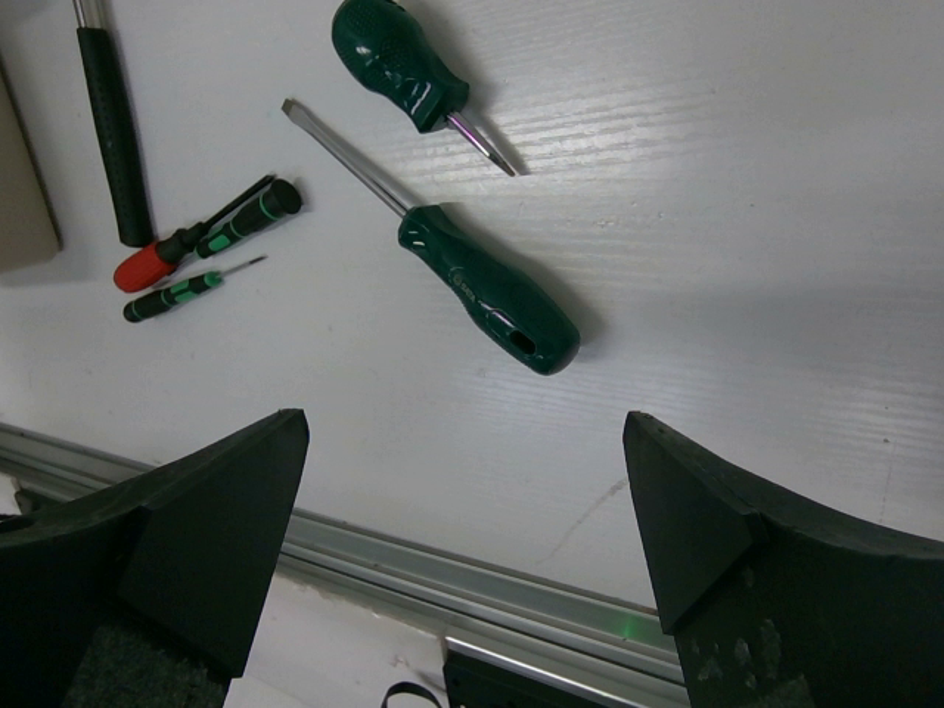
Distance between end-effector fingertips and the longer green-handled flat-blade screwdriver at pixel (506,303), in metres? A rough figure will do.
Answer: about 0.10 m
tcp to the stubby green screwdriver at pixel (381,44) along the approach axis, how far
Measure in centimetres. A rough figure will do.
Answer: about 16 cm
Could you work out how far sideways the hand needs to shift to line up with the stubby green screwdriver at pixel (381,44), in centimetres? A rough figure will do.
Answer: 4 cm left
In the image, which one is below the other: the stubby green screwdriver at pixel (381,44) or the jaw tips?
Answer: the jaw tips
